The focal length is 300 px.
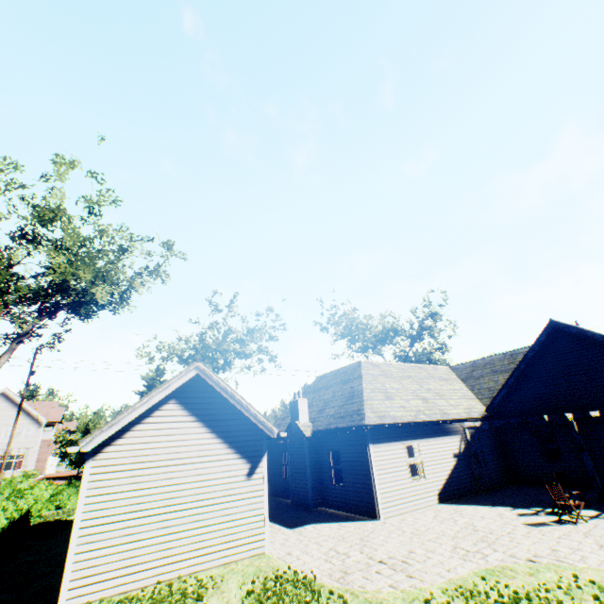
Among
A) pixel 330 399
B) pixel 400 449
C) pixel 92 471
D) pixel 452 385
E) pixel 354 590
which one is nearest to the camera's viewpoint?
pixel 354 590

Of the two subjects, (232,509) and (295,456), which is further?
(295,456)

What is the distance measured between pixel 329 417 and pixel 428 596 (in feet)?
32.8

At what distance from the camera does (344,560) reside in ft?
27.0

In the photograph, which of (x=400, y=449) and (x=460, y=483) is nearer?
(x=400, y=449)

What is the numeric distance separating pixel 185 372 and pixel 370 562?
291 inches

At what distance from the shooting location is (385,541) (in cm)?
941

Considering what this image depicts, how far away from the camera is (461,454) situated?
15.5 metres

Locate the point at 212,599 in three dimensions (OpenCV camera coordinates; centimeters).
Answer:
(-199, 664, 673)

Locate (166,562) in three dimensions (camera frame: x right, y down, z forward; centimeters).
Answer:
(-361, 693, 805)

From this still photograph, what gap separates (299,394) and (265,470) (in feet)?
23.9

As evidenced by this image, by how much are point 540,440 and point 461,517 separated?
13.3 m

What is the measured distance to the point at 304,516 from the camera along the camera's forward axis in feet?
43.4

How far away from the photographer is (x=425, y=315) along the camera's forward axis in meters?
41.3

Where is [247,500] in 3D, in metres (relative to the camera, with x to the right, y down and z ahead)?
(-1.73, 6.33, 9.62)

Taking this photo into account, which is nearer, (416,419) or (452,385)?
(416,419)

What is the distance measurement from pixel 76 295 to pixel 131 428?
20856mm

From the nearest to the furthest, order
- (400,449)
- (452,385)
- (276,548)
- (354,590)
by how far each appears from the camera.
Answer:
(354,590) → (276,548) → (400,449) → (452,385)

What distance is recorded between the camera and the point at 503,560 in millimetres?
7434

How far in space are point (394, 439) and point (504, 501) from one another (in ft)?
16.6

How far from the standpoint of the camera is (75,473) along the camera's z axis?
1698 inches

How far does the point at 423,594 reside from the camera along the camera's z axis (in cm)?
623

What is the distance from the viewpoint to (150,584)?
25.3ft
